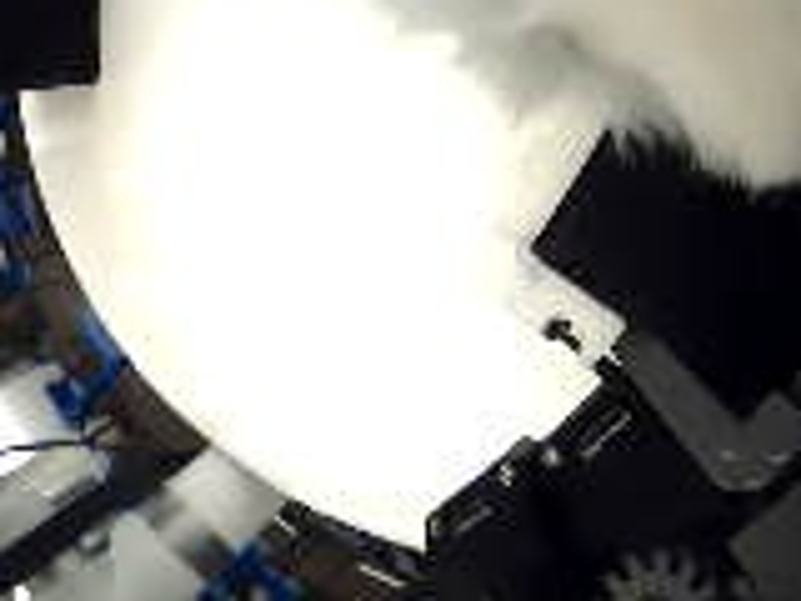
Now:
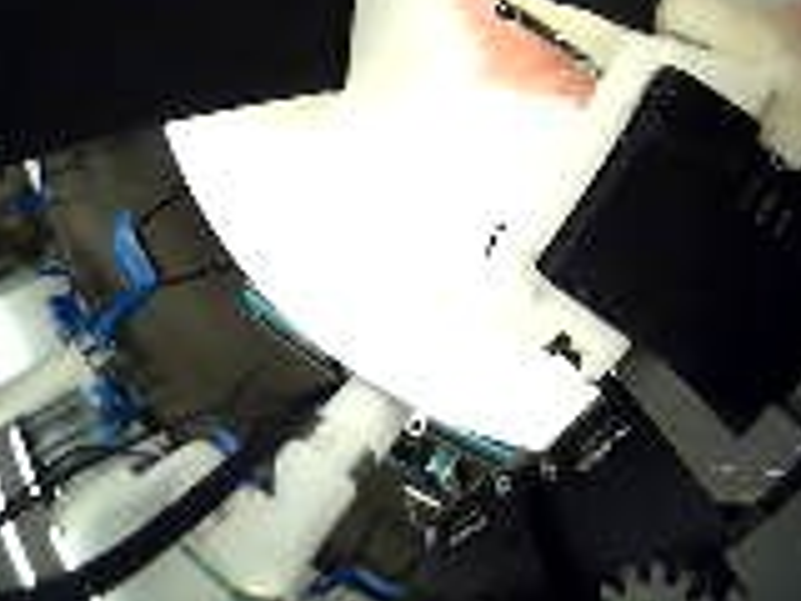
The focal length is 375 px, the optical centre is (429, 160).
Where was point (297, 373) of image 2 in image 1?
hidden
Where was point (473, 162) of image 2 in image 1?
[182, 126]
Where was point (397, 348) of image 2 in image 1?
[218, 407]
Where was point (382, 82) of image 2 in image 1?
[116, 57]
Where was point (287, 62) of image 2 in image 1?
[11, 49]
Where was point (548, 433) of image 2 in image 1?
[418, 532]
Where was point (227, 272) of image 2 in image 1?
hidden
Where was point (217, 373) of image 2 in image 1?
hidden
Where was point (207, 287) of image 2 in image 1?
hidden
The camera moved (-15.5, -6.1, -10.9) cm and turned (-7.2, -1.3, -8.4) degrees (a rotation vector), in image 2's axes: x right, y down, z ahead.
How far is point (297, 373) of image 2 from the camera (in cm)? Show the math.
Match in image 1: hidden, so can't triangulate
Depth by eye: about 198.8 cm
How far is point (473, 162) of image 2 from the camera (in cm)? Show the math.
Match in image 1: (182, 126)
Lens distortion: too large to triangulate
Depth by eye: about 28.5 cm
